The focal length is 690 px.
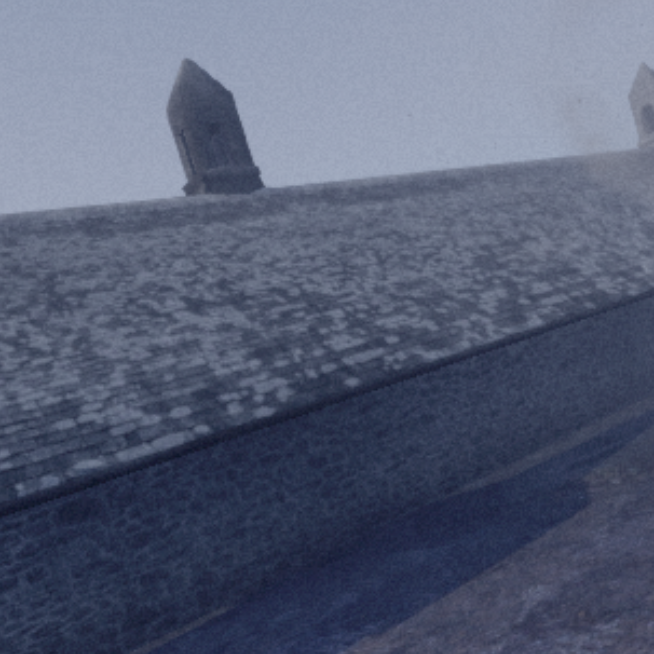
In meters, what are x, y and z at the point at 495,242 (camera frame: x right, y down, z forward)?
(5.26, -2.56, 20.88)

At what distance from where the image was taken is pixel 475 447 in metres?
15.4

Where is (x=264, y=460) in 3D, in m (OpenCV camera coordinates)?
(-1.07, 2.52, 13.06)

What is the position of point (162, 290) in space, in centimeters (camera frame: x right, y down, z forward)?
(-350, -75, 1644)

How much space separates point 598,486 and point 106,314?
10462 mm

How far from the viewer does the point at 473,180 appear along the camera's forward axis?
25393 millimetres

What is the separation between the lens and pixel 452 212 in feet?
74.1

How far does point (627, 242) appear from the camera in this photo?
22081 millimetres

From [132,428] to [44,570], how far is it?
258cm

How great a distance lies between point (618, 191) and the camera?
1033 inches

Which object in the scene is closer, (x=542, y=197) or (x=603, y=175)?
(x=542, y=197)

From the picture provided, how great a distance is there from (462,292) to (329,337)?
449 cm

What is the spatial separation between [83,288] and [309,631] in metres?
9.64

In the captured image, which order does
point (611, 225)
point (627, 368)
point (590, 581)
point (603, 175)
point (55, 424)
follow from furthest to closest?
point (603, 175)
point (611, 225)
point (627, 368)
point (55, 424)
point (590, 581)

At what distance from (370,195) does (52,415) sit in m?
13.4

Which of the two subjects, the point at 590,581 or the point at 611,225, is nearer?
the point at 590,581

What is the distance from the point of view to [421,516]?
13.6m

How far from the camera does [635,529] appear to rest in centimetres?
894

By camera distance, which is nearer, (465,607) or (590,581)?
(590,581)

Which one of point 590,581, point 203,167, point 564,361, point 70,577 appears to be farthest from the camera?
point 203,167

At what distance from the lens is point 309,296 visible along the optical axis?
16.9 meters

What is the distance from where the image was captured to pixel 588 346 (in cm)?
1787

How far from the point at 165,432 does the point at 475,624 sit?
6.69 meters
